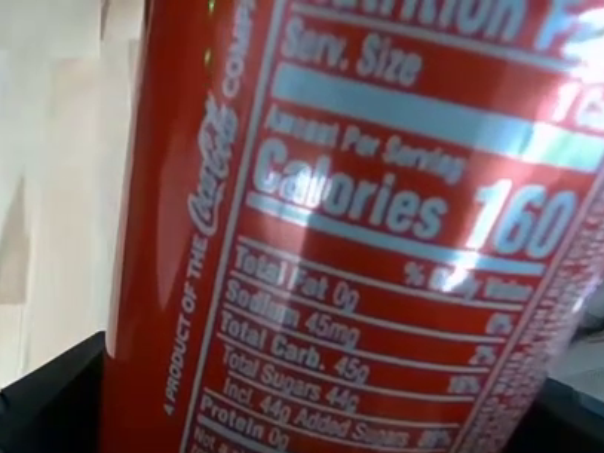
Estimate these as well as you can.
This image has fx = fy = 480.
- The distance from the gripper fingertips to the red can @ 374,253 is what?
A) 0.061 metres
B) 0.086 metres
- A) 0.061 metres
